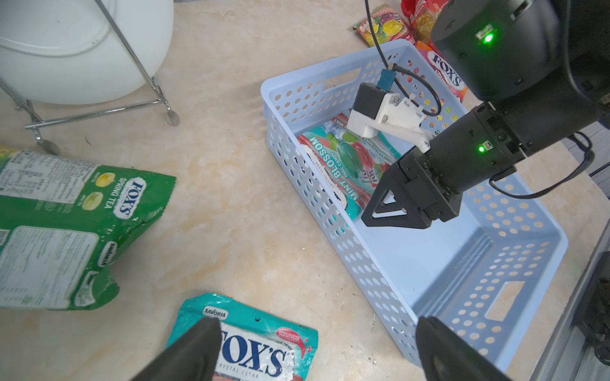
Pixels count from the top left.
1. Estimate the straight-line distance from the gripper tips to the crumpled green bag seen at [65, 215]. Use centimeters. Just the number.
23.7
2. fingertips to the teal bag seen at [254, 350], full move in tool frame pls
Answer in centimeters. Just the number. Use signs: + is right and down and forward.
(-5.3, +11.4, +5.5)
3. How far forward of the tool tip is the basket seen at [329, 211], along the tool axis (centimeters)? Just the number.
12.6
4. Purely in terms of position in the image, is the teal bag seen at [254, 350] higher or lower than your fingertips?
Lower
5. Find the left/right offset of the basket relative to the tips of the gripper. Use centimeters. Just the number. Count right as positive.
+1.8
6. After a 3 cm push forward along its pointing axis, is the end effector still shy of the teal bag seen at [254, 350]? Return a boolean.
True
